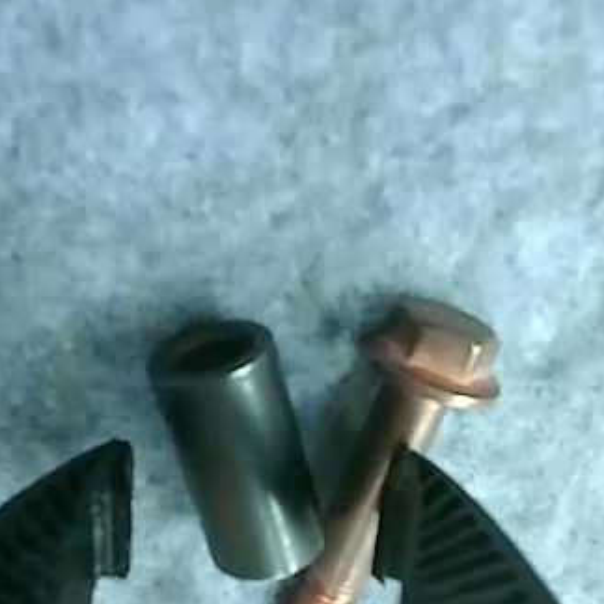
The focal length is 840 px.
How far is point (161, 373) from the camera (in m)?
0.11
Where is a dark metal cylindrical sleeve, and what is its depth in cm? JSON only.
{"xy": [215, 375], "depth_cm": 10.7}
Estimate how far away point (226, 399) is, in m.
0.11
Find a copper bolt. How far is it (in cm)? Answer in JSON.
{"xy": [433, 353], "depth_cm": 11.5}
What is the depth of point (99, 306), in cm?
11.9
